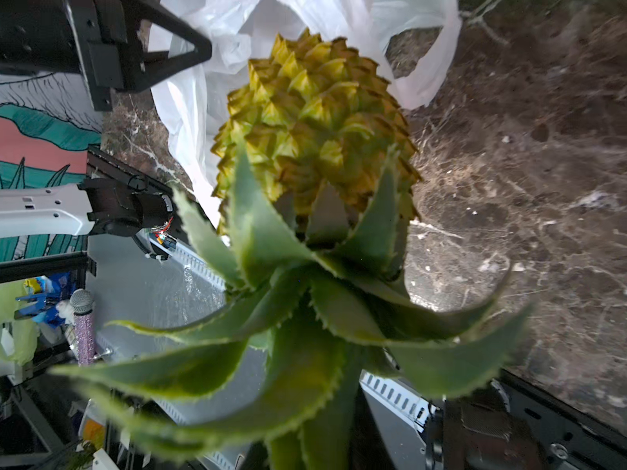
Operator: Estimate how far from the lens the plastic bag at (x=191, y=122) is. [mm] Return JSON.
Robot: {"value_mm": 280}
Operator: the depth at point (x=497, y=98)? [mm] Return JSON.
Robot: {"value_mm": 293}
Operator: Is point (x=162, y=45) less than 510 mm away from where the picture was taken? Return JSON.
Robot: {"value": true}
Operator: Need the closer of point (x=405, y=419) and point (x=606, y=120) to the camera. Return JSON.
Robot: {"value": "point (x=606, y=120)"}
Operator: distance from camera to point (x=579, y=419)? [mm] Return JSON.
Robot: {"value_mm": 276}
Operator: What's the length of the vector from point (x=405, y=419) to the plastic bag at (x=191, y=122)? [mm] Return JSON.
Robot: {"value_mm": 450}
